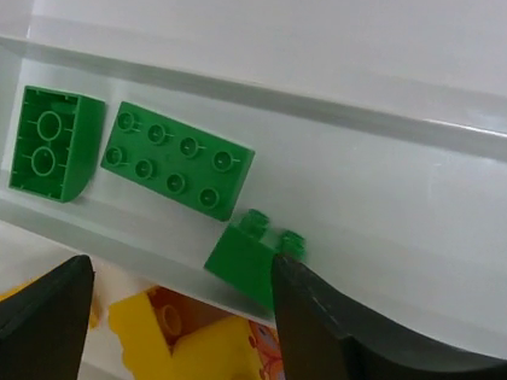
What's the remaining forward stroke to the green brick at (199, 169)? Around 5.5 cm
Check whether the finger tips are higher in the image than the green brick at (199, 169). No
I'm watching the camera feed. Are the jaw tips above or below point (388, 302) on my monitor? Above
